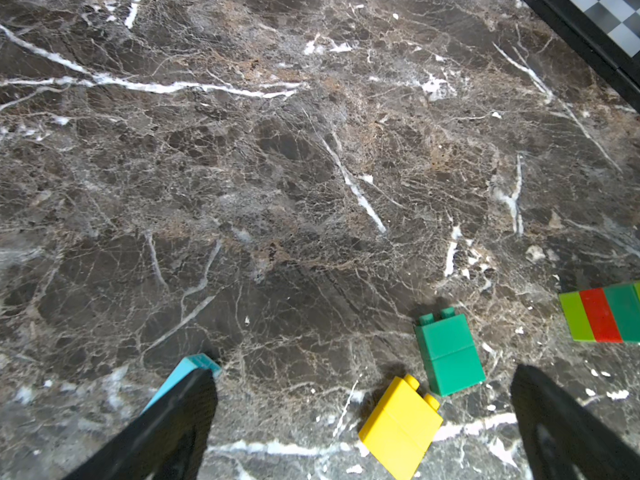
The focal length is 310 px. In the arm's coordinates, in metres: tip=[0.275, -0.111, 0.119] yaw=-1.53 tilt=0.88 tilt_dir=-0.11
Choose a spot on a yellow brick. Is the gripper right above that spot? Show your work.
Yellow brick: at (399, 431)
Going straight down, the gripper lands at: (327, 361)
Offset right in the picture: about 0.041 m
Offset up in the picture: about -0.034 m
Picture right, in the arm's axes = (cos(yaw), sin(yaw)) = (cos(-1.53), sin(-1.53)) = (0.041, -0.999)
Picture up, in the arm's axes = (-sin(yaw), cos(yaw)) = (0.999, 0.041)
Move = offset right * picture right + offset up * picture up = 0.041 * (0.041, -0.999) + (-0.034) * (0.999, 0.041) = (-0.032, -0.042) m
Target = tip + move = (0.275, -0.111) + (-0.032, -0.042) = (0.243, -0.153) m
Length of the move = sqrt((-0.032)^2 + (-0.042)^2) = 0.053 m
Lined up (within 0.02 m)? 0.053 >= 0.02, so no
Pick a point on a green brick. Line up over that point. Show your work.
Green brick: at (623, 301)
Going straight down, the gripper lands at: (327, 361)
Offset right in the picture: about 0.175 m
Offset up in the picture: about 0.032 m
Picture right, in the arm's axes = (cos(yaw), sin(yaw)) = (cos(-1.53), sin(-1.53)) = (0.041, -0.999)
Picture up, in the arm's axes = (-sin(yaw), cos(yaw)) = (0.999, 0.041)
Move = offset right * picture right + offset up * picture up = 0.175 * (0.041, -0.999) + 0.032 * (0.999, 0.041) = (0.039, -0.174) m
Target = tip + move = (0.275, -0.111) + (0.039, -0.174) = (0.314, -0.285) m
Length of the move = sqrt(0.039^2 + (-0.174)^2) = 0.178 m
Lined up before moving (within 0.02 m)? 0.178 >= 0.02, so no
